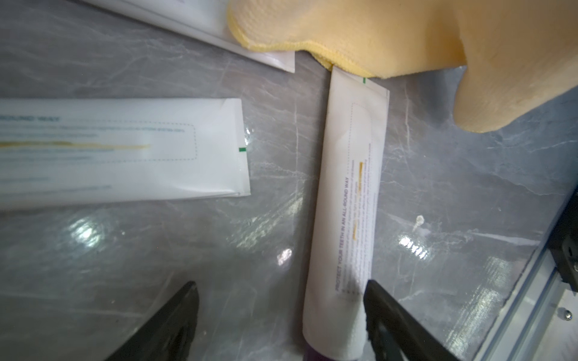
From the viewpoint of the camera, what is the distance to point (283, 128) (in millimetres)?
121

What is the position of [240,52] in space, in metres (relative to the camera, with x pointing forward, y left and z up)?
(0.110, 0.023, 0.064)

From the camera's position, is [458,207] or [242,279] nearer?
[242,279]

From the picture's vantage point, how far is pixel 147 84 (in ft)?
0.323

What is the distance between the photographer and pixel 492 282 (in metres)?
0.181

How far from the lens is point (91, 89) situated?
91 millimetres

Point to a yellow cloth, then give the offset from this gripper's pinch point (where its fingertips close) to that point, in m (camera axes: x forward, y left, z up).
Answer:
(406, 38), offset (0.022, -0.072, 0.126)

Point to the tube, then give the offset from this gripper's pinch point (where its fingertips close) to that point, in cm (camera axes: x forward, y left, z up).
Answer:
(347,203), offset (1.8, -3.6, 3.7)

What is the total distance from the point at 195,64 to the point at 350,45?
0.290 feet

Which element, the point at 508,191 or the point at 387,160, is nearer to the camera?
the point at 387,160

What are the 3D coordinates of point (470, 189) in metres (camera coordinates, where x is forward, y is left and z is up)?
(0.177, -0.164, -0.010)

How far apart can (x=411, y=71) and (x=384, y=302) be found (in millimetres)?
132

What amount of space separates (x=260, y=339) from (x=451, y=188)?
179 mm

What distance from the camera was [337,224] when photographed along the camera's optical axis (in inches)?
4.40

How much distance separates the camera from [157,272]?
0.313ft

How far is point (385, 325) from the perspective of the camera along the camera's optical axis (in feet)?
0.253

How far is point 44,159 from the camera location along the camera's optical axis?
68mm

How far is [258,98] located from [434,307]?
193 millimetres

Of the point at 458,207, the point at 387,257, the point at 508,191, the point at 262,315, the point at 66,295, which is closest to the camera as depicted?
the point at 66,295
